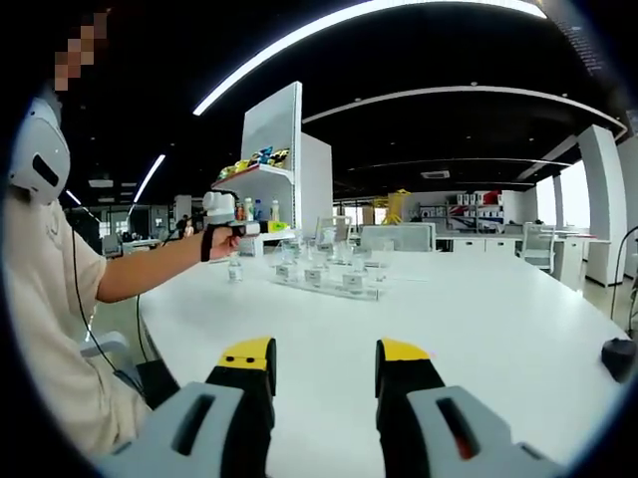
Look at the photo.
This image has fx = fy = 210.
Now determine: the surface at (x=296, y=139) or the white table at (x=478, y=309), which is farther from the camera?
surface at (x=296, y=139)
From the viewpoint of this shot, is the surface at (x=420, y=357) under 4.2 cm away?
no
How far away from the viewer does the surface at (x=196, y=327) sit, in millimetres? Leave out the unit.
291
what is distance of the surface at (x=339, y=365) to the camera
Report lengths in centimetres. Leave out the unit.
21.8
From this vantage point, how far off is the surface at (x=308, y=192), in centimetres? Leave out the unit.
344.5
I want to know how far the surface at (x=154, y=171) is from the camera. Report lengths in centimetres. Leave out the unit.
390.0
